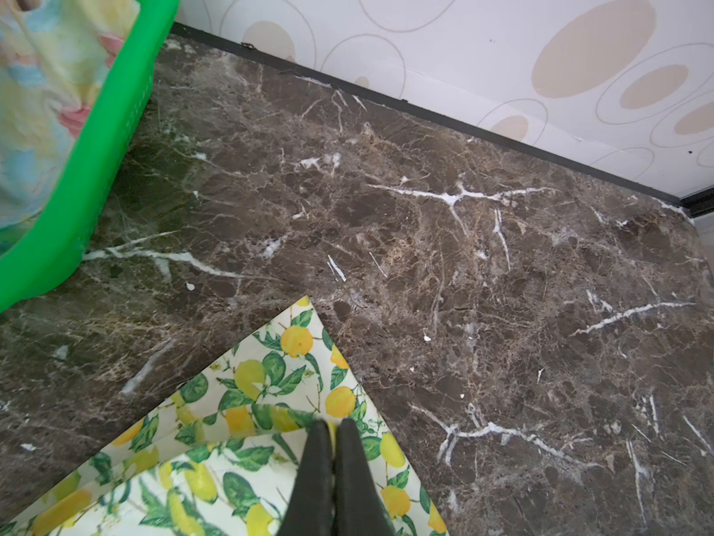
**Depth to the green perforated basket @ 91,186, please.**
12.1 cm

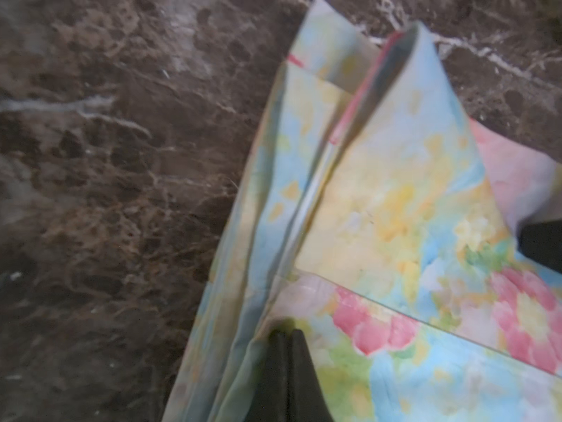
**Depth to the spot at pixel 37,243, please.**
8.8 cm

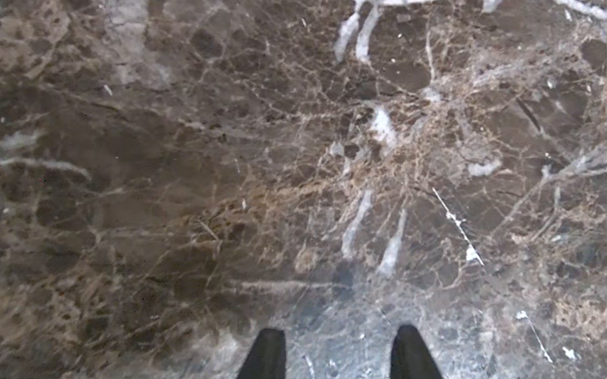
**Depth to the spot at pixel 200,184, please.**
14.4 cm

